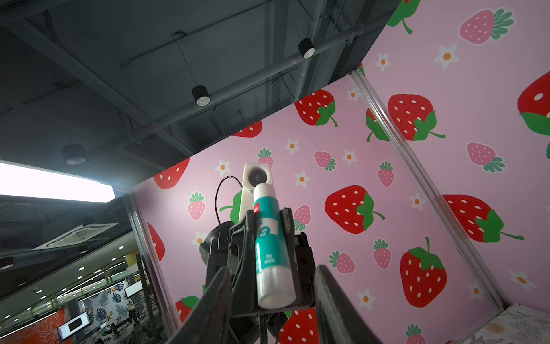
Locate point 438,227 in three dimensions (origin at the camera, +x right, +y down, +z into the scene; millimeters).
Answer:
(618, 203, 708)

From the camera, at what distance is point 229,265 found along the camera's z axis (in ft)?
0.550

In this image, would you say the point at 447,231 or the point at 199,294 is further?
the point at 447,231

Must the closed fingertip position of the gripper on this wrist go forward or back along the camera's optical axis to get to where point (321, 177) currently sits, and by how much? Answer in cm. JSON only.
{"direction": "forward", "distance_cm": 64.2}

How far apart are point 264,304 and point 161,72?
10.012 feet

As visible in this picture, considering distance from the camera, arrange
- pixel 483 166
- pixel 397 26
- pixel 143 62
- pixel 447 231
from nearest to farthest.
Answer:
pixel 483 166 < pixel 397 26 < pixel 447 231 < pixel 143 62

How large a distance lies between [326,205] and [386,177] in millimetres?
259

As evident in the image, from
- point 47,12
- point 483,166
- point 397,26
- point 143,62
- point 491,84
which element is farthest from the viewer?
point 143,62

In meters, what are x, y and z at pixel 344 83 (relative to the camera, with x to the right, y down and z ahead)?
(0.310, -0.336, 0.815)

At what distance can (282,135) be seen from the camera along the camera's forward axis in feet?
2.517

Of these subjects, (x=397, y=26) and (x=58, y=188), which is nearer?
(x=58, y=188)

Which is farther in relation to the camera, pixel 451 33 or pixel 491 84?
pixel 451 33

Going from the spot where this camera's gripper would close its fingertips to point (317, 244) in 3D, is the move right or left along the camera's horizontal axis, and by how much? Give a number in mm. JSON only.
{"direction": "right", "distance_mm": 163}

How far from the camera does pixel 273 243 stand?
112 mm

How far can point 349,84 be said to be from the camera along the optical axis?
0.815 meters

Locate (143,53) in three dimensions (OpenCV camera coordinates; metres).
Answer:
(-1.466, -1.230, 2.202)

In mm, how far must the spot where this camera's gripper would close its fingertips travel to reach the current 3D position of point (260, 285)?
9

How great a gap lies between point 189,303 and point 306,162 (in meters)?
0.614

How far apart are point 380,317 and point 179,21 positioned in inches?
112.82

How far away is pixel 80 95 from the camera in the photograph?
212.4cm

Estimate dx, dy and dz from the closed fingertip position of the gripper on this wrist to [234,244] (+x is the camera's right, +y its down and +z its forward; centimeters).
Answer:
(-3.4, 1.1, 7.5)

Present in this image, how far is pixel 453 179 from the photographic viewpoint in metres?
0.633

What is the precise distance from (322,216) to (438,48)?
0.572 m

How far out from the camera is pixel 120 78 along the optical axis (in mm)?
2238

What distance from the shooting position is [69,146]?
1.927 m

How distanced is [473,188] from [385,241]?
0.991 ft

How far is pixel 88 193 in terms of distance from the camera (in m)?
0.521
